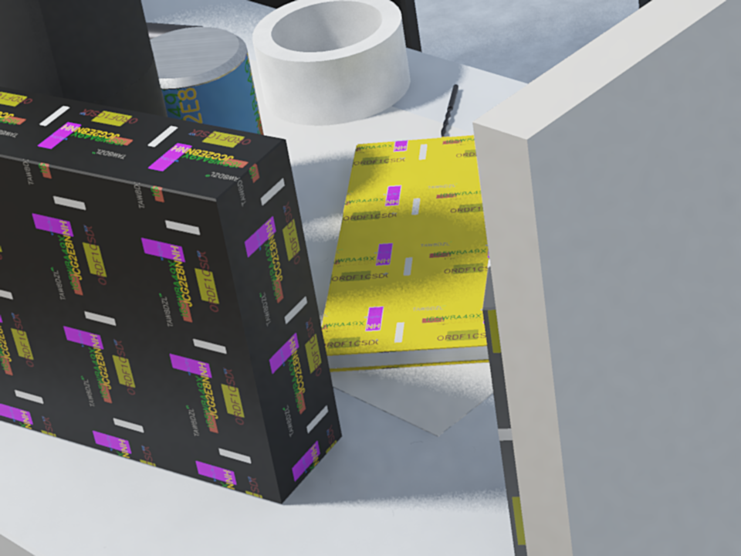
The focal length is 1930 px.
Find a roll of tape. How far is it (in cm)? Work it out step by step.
Location: (334, 73)
Edge pixels: (258, 70), (405, 49)
Size in the image = √((405 − 258)² + (70 − 49)²) = 148 px
Real size ≈ 9.9 cm
Distance = focal length × real size / size in the image = 1930 × 9.9 / 148 = 129.1 cm
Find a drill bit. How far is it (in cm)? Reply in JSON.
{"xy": [449, 109], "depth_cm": 126.9}
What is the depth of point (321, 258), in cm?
114.7
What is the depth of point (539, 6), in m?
3.40
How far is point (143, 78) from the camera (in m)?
1.03
